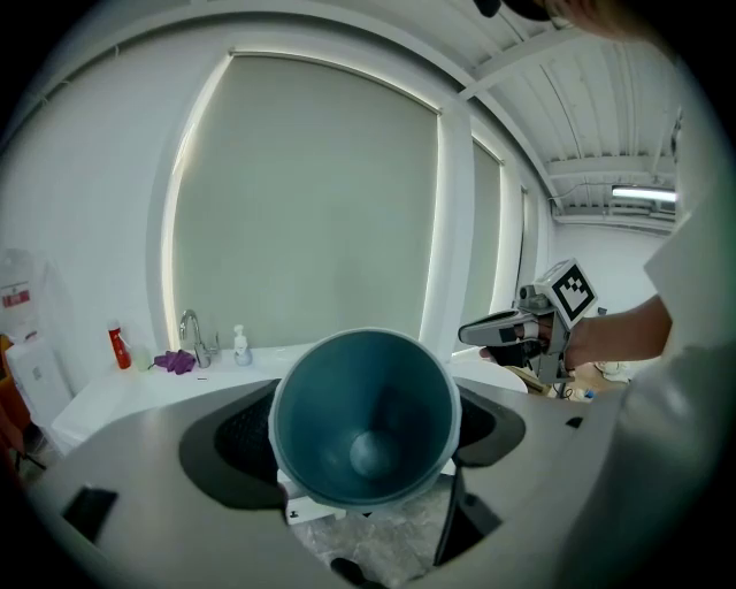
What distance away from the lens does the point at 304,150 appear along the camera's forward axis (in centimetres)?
72.2

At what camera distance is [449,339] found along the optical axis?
3.981ft

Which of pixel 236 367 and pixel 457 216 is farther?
pixel 457 216

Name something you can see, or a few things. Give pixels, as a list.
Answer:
- cup (363, 420)

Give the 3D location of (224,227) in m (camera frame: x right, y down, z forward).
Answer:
(-0.665, -0.318, 0.653)

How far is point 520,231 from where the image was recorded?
4.608ft

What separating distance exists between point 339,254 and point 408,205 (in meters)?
0.572

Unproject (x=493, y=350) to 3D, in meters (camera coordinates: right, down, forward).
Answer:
(0.211, 0.092, 0.243)

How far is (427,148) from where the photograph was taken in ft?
3.338

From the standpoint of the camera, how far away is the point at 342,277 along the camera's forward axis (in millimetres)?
949

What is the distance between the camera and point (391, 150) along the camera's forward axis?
91.5 centimetres

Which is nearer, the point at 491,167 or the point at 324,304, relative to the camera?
the point at 324,304

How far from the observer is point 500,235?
5.128ft

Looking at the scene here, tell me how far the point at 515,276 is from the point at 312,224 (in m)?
1.954

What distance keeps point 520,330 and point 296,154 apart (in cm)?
109.3

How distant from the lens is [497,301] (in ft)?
5.362

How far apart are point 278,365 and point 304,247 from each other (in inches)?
22.38

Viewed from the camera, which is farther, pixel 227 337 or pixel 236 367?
pixel 227 337
